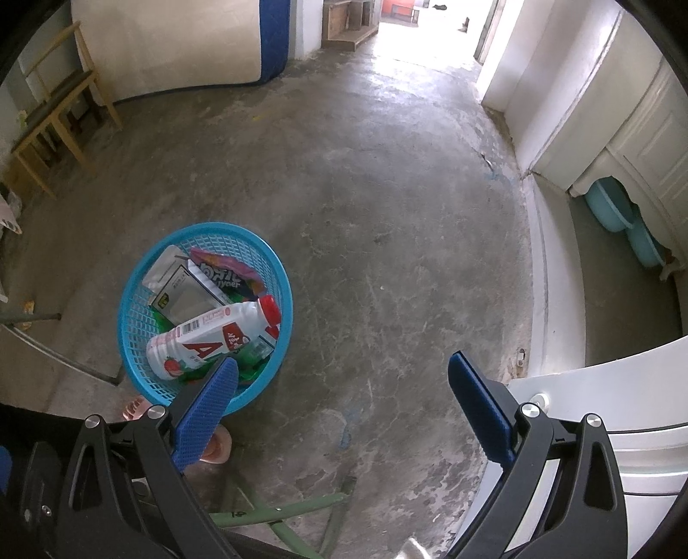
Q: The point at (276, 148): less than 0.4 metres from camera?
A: No
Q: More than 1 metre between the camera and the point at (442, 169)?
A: No
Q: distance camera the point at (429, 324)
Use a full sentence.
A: The distance from the camera to the point at (429, 324) comes out to 0.477 metres.
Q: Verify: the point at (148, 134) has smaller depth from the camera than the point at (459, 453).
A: No
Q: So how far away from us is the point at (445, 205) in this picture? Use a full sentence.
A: Seen from the camera, the point at (445, 205) lies at a depth of 0.579 metres.
